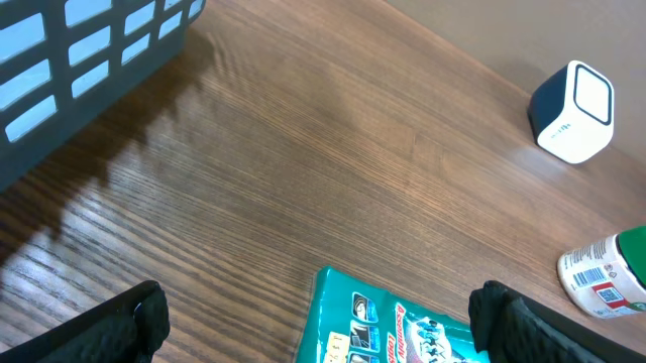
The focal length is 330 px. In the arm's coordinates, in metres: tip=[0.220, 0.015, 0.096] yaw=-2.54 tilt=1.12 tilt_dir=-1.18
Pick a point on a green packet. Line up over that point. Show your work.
Green packet: pixel (368, 327)
Going straight down, the gripper lands at: (239, 351)
Error right in the picture ~ 0.071 m
Error up in the picture ~ 0.015 m
Picture right, in the arm's axes = (cos(yaw), sin(yaw)) = (cos(-2.54), sin(-2.54)) = (-0.824, -0.566)
Picture up, in the arm's axes = (-sin(yaw), cos(yaw)) = (0.566, -0.824)
Move = error right * picture right + error up * picture up = 0.071 * (-0.824, -0.566) + 0.015 * (0.566, -0.824) = (-0.050, -0.053) m
Target = tip + move = (0.220, 0.015) + (-0.050, -0.053) = (0.170, -0.038) m
Length of the move = sqrt((-0.050)**2 + (-0.053)**2) = 0.073 m
Lined up before moving (within 0.02 m)? 0.073 >= 0.02, so no
